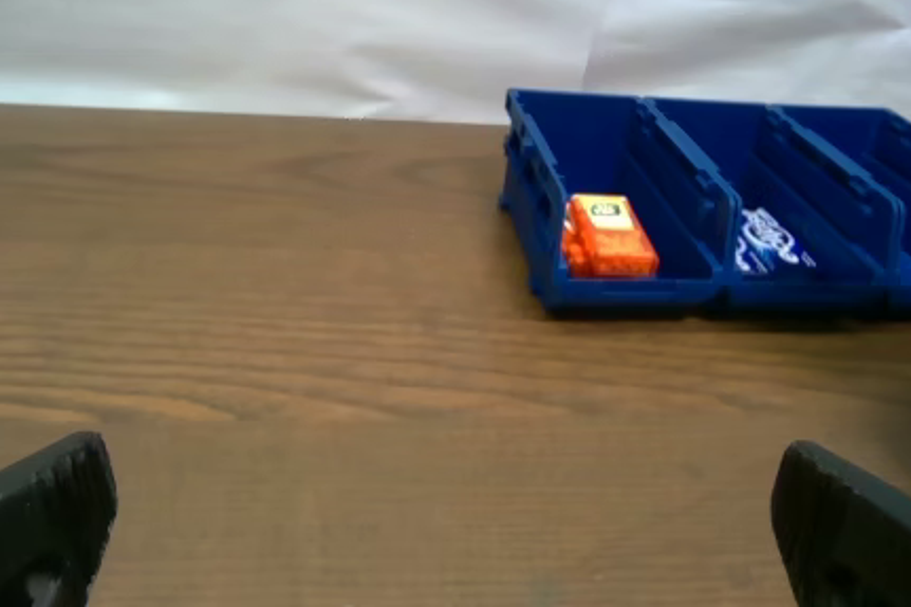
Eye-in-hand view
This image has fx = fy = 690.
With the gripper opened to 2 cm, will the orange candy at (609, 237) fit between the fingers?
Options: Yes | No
No
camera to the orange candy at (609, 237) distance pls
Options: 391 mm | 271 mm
391 mm
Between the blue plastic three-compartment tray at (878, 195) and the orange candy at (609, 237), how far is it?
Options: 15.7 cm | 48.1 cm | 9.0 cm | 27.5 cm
15.7 cm
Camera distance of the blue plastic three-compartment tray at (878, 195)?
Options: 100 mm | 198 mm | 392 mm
392 mm
